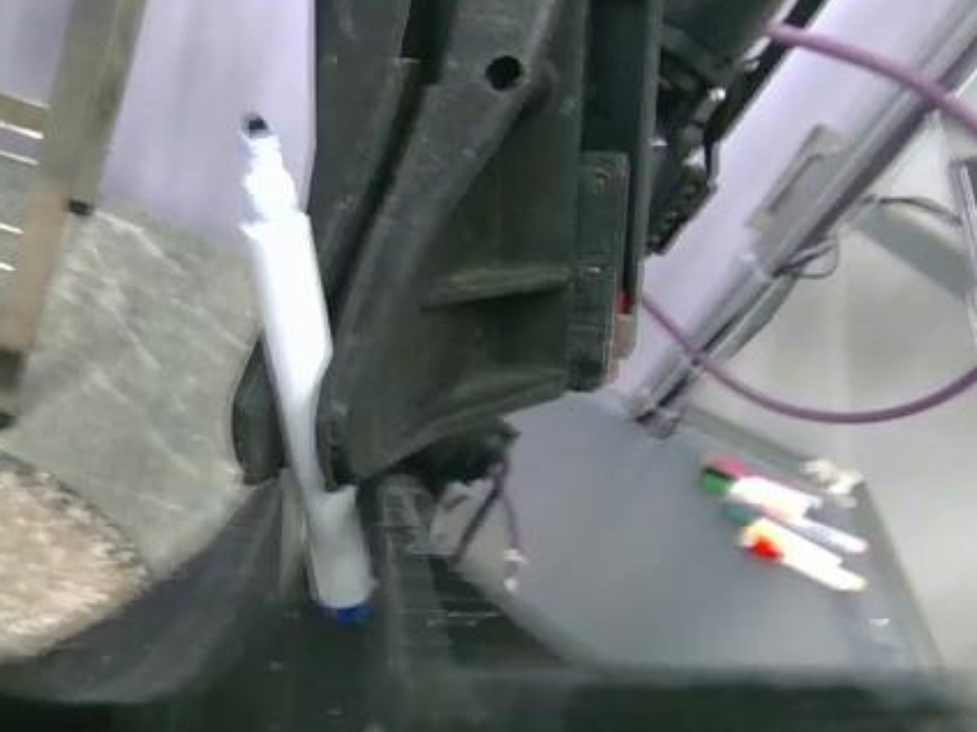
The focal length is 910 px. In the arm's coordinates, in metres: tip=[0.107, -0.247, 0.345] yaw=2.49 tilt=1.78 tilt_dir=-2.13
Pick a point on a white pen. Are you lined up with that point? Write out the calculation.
White pen: at (278, 229)
Spot straight below the gripper: (335, 492)
Gap right in the image ≈ -0.025 m
Gap up in the image ≈ 0.000 m
Image right, in the arm's axes = (cos(yaw), sin(yaw)) = (cos(2.49), sin(2.49)) = (-0.795, 0.606)
Image up, in the arm's axes = (-sin(yaw), cos(yaw)) = (-0.606, -0.795)
Move = gap right * image right + gap up * image up = -0.025 * (-0.795, 0.606) + 0.000 * (-0.606, -0.795) = (0.020, -0.015) m
Target = tip + move = (0.107, -0.247) + (0.020, -0.015) = (0.127, -0.262) m
Length of the move = sqrt(0.020^2 + (-0.015)^2) = 0.025 m
Lined up (within 0.02 m)? 0.025 >= 0.02, so no
